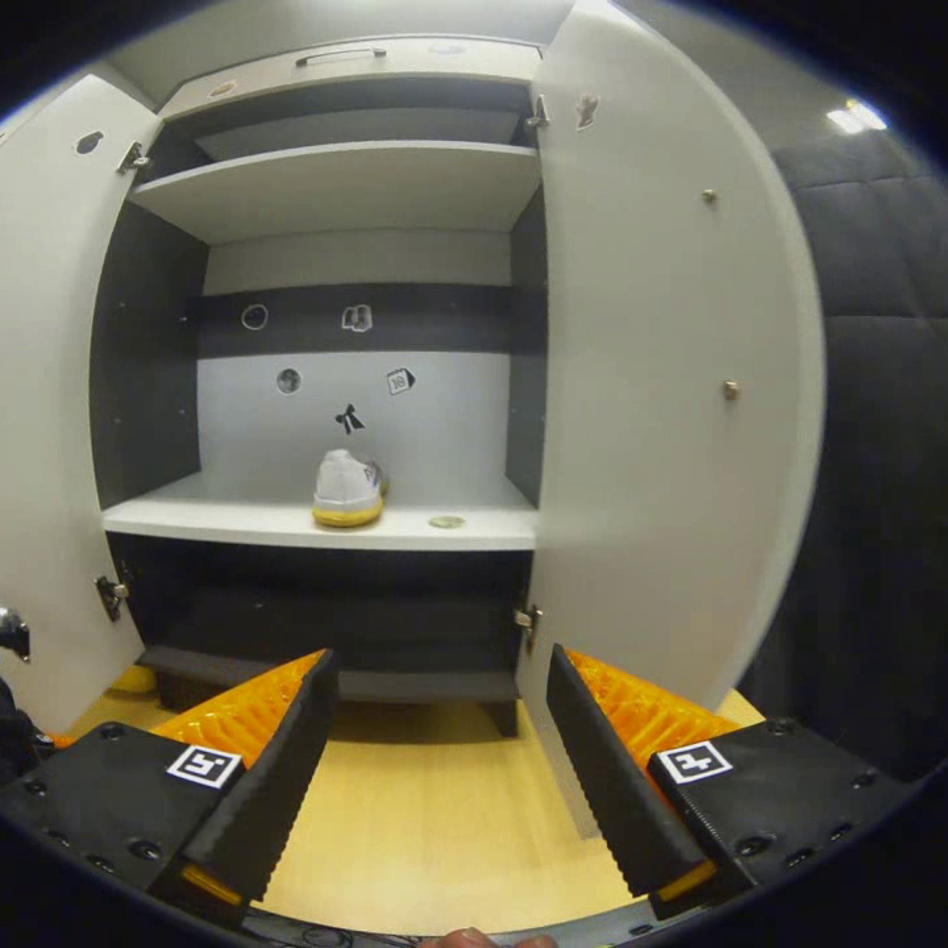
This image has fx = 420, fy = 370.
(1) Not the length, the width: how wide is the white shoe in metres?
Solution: 0.058 metres
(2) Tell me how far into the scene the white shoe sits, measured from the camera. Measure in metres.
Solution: 0.354 metres
